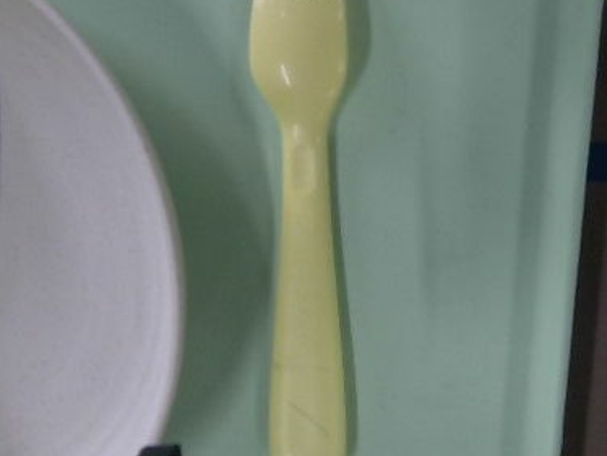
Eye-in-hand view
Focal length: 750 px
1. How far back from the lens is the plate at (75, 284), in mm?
228 millimetres
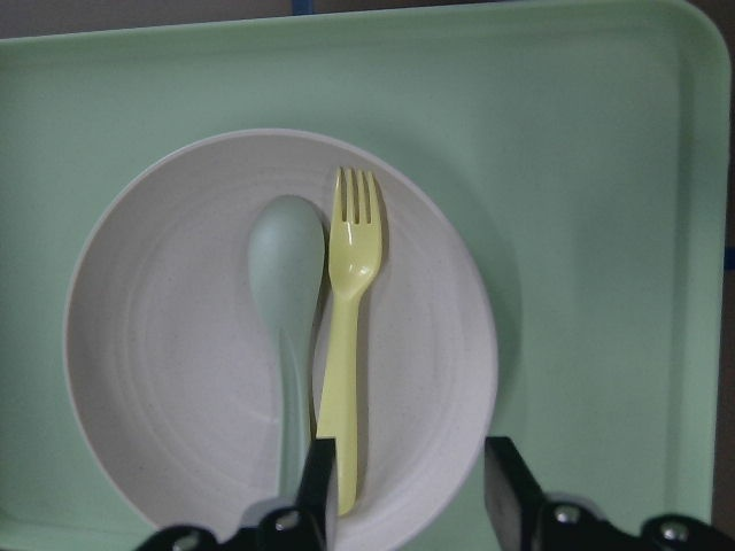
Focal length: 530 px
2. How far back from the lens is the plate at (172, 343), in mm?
263 millimetres
